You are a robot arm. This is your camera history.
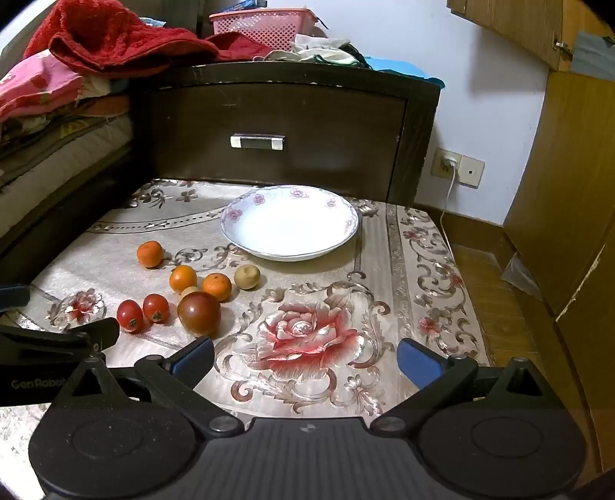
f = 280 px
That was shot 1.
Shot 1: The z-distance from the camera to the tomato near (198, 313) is 23.9 centimetres.
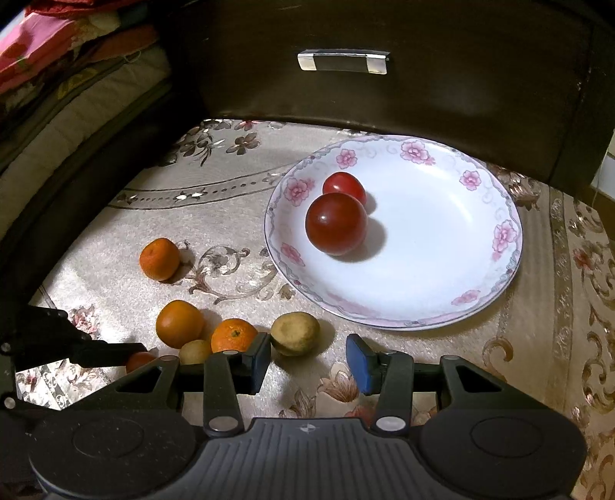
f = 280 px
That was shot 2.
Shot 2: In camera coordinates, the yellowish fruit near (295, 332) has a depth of 14.4 centimetres.
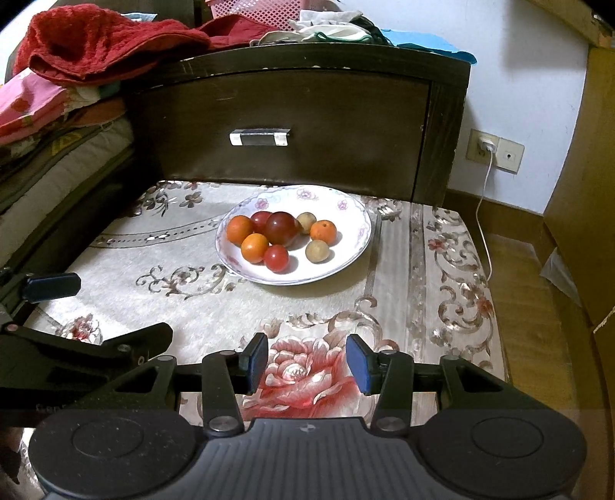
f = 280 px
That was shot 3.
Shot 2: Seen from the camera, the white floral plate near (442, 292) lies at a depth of 16.3 centimetres.
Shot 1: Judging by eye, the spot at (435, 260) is 36.1 centimetres from the camera.
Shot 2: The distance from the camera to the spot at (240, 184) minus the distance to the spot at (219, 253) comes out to 4.9 centimetres.
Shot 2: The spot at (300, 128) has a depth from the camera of 30.9 centimetres.
